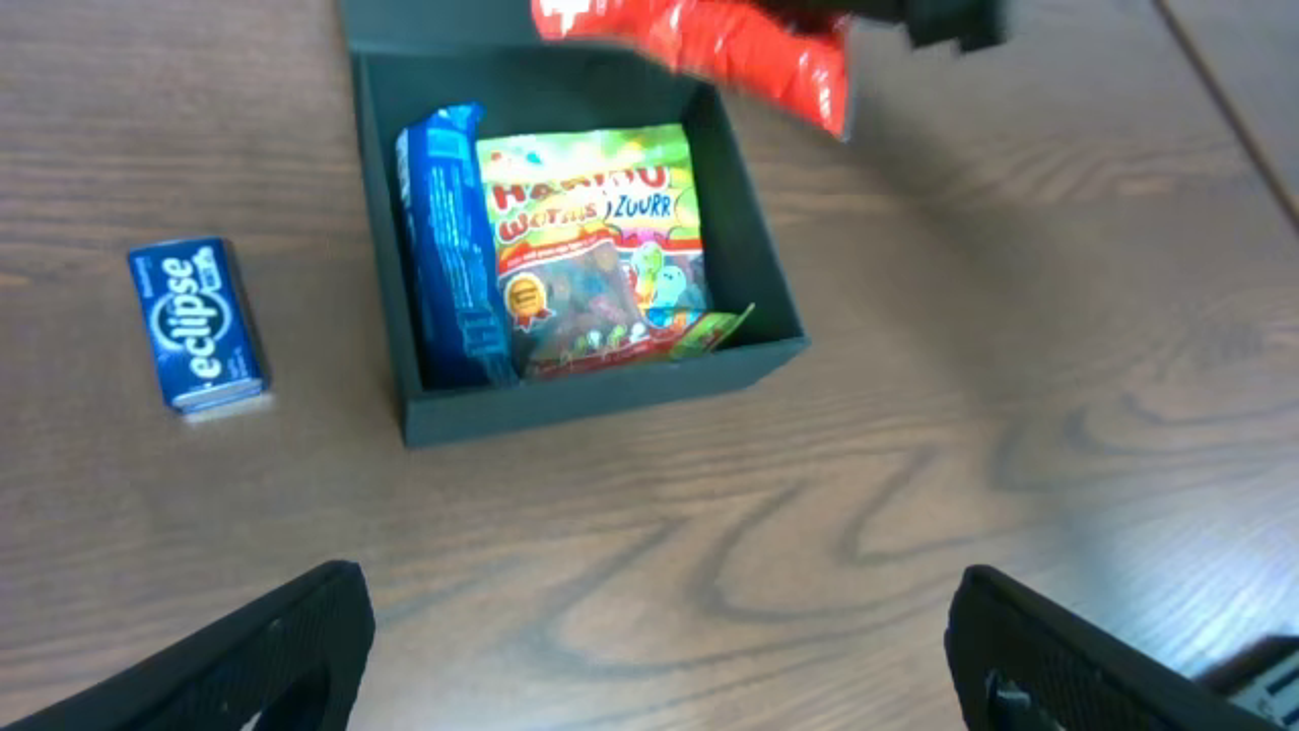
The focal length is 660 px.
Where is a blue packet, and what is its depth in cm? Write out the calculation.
Pixel: (453, 250)
Edge pixels: (413, 255), (491, 244)
Apparent size = √((491 − 413)² + (255 − 244)²) = 79 px
Physical size ≈ 4.0 cm
Depth = focal length × physical size ÷ apparent size = 660 × 4.0 ÷ 79 = 33.4 cm
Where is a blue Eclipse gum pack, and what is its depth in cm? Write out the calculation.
Pixel: (187, 287)
Edge pixels: (173, 242), (218, 403)
Apparent size = √((218 − 173)² + (403 − 242)²) = 167 px
Physical size ≈ 8.0 cm
Depth = focal length × physical size ÷ apparent size = 660 × 8.0 ÷ 167 = 31.6 cm
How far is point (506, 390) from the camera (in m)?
0.28
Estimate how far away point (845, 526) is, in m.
0.40
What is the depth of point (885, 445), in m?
0.44
